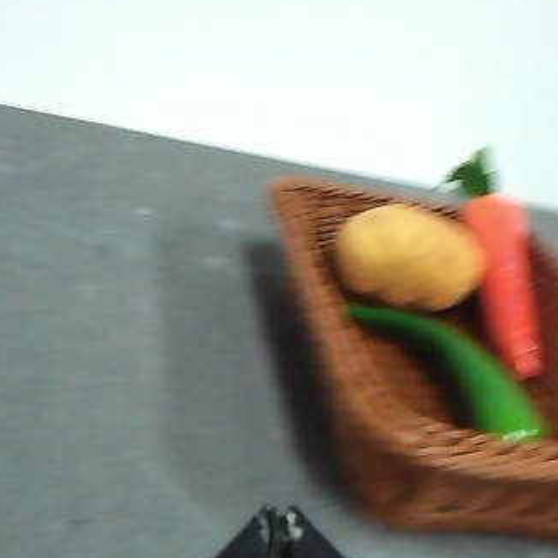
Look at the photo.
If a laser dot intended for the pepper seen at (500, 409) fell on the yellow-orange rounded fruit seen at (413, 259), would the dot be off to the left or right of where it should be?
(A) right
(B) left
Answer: (B)
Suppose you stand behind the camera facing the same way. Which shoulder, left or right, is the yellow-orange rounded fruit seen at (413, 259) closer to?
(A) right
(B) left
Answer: (A)
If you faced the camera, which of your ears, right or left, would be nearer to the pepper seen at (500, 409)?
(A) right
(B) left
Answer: (B)
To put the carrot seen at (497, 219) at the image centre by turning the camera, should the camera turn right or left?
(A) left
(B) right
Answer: (B)
